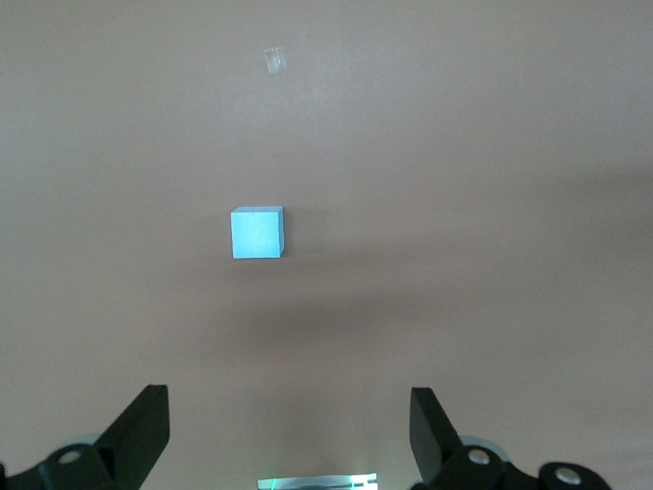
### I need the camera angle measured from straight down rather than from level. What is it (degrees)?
14°.

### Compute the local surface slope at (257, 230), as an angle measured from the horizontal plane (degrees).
5°.

